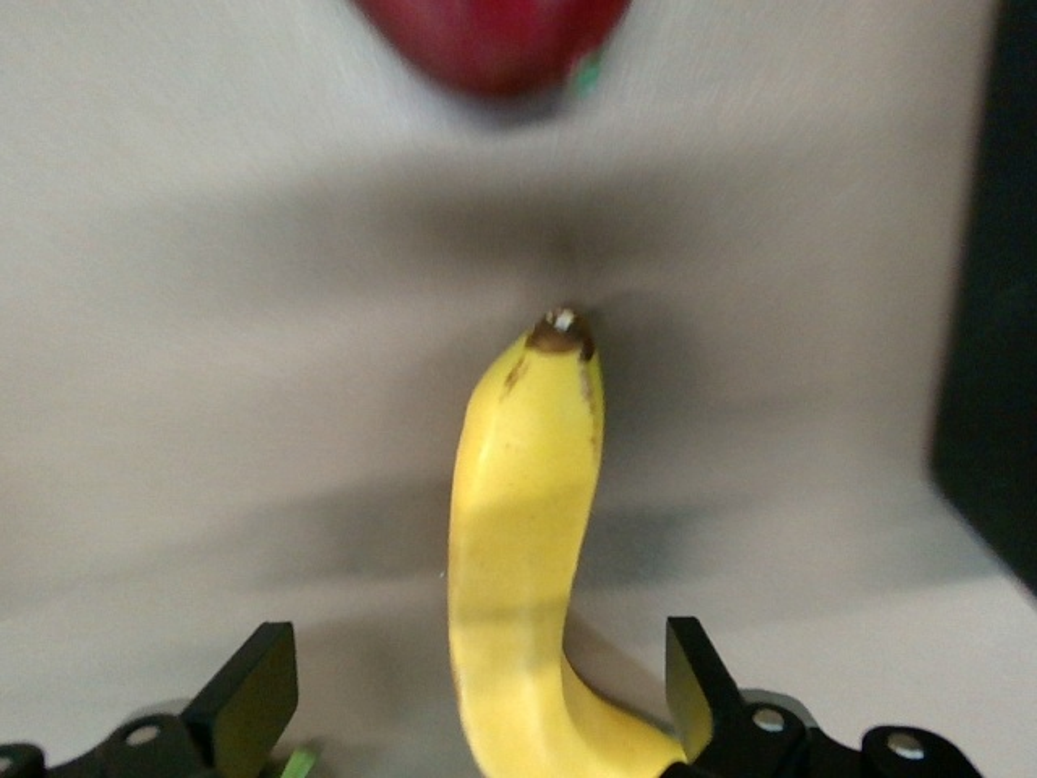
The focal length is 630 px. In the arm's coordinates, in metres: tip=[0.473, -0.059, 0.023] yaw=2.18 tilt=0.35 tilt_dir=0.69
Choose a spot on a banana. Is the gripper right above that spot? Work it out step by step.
Banana: pixel (535, 722)
Where the gripper would land: (484, 633)
Gap right in the picture ≈ 0.013 m
Gap up in the picture ≈ -0.035 m
Picture right, in the arm's axes = (cos(yaw), sin(yaw)) = (cos(2.18), sin(2.18)) = (-0.572, 0.820)
Picture up, in the arm's axes = (-sin(yaw), cos(yaw)) = (-0.820, -0.572)
Move = gap right × picture right + gap up × picture up = 0.013 × (-0.572, 0.820) + (-0.035) × (-0.820, -0.572) = (0.021, 0.031) m
Target = tip + move = (0.473, -0.059) + (0.021, 0.031) = (0.494, -0.028) m
Length of the move = √(0.021² + 0.031²) = 0.037 m
Lined up (within 0.02 m)? 0.037 ≥ 0.02, so no
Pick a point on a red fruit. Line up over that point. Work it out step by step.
Red fruit: pixel (483, 47)
Where the gripper would land: (484, 633)
Gap right in the picture ≈ 0.006 m
Gap up in the picture ≈ 0.134 m
Picture right, in the arm's axes = (cos(yaw), sin(yaw)) = (cos(2.18), sin(2.18)) = (-0.572, 0.820)
Picture up, in the arm's axes = (-sin(yaw), cos(yaw)) = (-0.820, -0.572)
Move = gap right × picture right + gap up × picture up = 0.006 × (-0.572, 0.820) + 0.134 × (-0.820, -0.572) = (-0.113, -0.072) m
Target = tip + move = (0.473, -0.059) + (-0.113, -0.072) = (0.360, -0.131) m
Length of the move = √((-0.113)² + (-0.072)²) = 0.134 m
Lined up before moving (within 0.02 m)? 0.134 ≥ 0.02, so no
